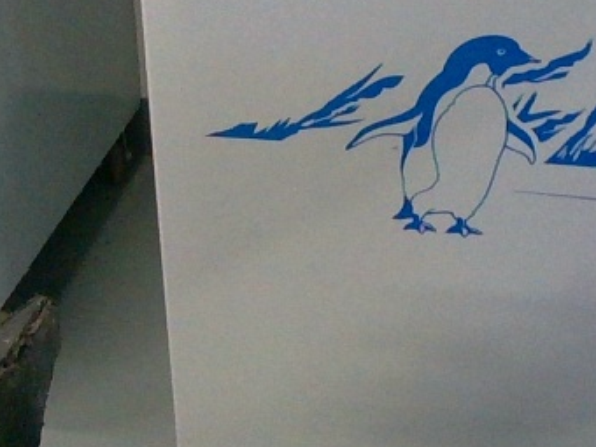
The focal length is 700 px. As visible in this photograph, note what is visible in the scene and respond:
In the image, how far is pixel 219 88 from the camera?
368mm

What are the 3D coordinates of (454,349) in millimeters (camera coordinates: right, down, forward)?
(96, 77, 438)

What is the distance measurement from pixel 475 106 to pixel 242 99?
0.395 ft

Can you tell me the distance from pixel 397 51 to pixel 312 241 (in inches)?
4.92

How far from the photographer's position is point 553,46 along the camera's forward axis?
0.33m

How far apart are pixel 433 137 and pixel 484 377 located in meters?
0.17

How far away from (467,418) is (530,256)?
0.445 ft

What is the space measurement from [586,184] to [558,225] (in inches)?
1.09

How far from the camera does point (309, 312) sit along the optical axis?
43.9 cm

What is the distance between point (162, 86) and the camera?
0.37m

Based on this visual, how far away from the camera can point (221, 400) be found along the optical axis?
50.8 cm

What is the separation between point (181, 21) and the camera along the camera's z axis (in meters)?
0.34

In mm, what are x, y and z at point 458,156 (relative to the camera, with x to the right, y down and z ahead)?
(84, -35, 370)

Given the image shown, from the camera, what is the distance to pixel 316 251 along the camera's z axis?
41.8 cm

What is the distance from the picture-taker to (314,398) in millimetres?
490

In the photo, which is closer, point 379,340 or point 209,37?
point 209,37

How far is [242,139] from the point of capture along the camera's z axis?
382 millimetres

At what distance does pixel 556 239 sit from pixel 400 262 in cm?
8.6

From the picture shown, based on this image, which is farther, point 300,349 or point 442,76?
point 300,349

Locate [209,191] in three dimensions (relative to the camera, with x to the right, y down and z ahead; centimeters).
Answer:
(-5.0, -1.8, 39.7)

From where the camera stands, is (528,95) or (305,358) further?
(305,358)
